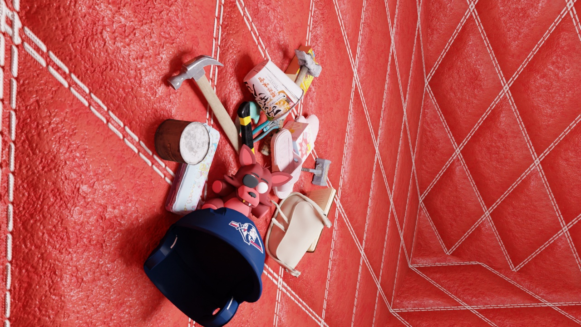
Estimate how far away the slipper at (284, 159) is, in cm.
123.3
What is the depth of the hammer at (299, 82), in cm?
120.0
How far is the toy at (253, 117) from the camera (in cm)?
109.5
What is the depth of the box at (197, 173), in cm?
94.5
